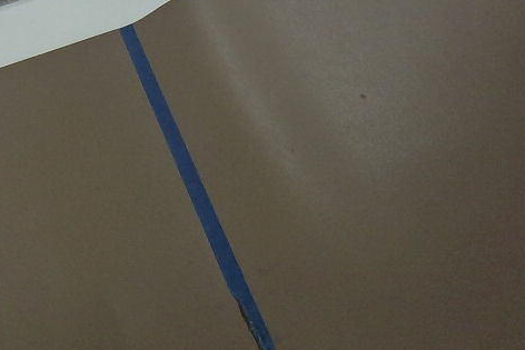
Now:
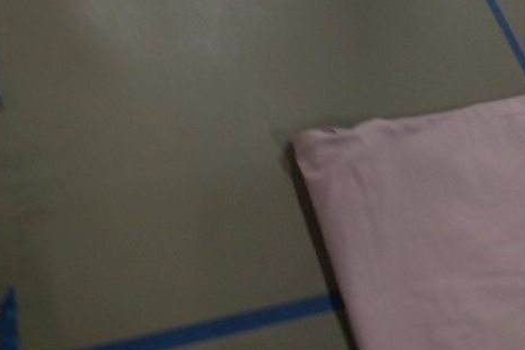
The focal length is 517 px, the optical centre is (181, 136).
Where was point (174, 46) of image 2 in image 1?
[458, 251]
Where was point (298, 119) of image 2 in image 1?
out of view
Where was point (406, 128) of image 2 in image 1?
out of view
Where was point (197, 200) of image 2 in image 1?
out of view
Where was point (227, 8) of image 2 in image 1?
[498, 177]
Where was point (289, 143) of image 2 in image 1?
out of view
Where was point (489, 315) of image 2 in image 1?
out of view
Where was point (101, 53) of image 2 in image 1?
[380, 288]
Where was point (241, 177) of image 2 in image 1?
out of view
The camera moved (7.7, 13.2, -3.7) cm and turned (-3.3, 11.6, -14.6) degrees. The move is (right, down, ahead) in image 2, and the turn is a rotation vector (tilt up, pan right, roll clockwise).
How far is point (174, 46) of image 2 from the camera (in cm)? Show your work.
In image 1: (458, 251)
Lens distortion: small
Corrected for the turn = (458, 251) rotated by (3.3, -11.6, 14.6) degrees = (303, 260)
Disparity in y = 260 - 46 = 214 px
Pixels from centre = 260 - 136 = 124 px
Depth = (focal length × move down - pixels from centre × move ahead) / disparity = (517 × 13.2 - 124 × (-3.7)) / 214 = (6824.4 - (-458.8)) / 214 = 7283.2 / 214 = 34.0 cm
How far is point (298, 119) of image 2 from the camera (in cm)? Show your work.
In image 1: out of view, so can't triangulate
Depth ≈ 33.8 cm
